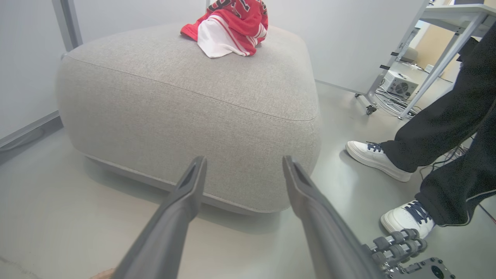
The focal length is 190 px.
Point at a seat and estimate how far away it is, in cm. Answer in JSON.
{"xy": [186, 112], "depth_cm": 32.6}
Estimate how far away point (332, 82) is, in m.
1.40
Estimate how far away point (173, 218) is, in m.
0.07
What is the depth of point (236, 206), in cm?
43.7
